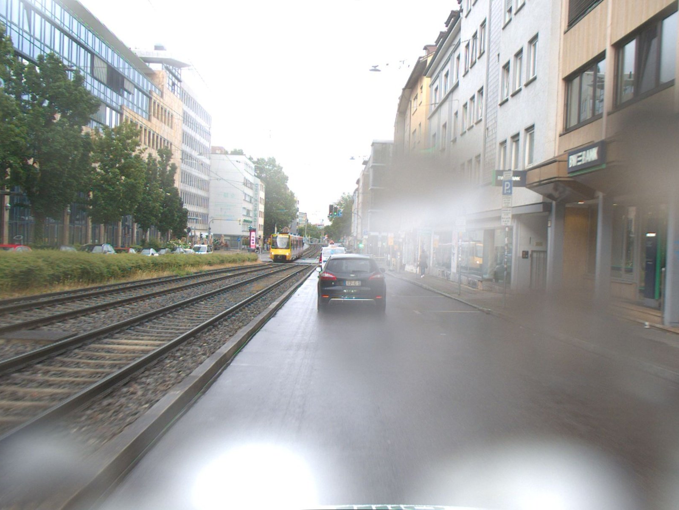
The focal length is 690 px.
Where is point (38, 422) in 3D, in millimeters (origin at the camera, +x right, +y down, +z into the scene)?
(-2454, 1297, 5652)

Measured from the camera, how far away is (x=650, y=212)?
16754 millimetres

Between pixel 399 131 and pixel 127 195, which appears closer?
pixel 127 195

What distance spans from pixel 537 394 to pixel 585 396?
0.51 meters

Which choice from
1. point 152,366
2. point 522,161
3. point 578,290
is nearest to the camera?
point 152,366

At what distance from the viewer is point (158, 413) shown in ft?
19.4

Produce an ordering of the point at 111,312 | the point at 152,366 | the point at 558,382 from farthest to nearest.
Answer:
the point at 111,312 → the point at 152,366 → the point at 558,382

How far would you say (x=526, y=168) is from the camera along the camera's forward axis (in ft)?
75.2

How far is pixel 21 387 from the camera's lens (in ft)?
25.3

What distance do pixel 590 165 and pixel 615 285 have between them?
471cm

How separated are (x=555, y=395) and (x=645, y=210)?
35.8 ft

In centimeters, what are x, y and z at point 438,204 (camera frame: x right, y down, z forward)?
(626, -302, 4310)

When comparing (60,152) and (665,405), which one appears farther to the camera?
(60,152)

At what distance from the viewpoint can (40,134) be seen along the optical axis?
40072mm

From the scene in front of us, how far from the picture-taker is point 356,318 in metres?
16.4

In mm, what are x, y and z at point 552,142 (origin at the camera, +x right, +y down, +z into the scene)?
(6427, -3234, 20527)

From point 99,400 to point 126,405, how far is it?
38 centimetres

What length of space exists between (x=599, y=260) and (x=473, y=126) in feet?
51.1

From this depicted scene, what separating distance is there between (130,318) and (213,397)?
27.9 feet

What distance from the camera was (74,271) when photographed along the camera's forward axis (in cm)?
2230

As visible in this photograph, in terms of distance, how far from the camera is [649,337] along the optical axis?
11.9m

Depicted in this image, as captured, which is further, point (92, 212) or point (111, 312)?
point (92, 212)

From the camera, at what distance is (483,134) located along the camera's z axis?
29.2 meters
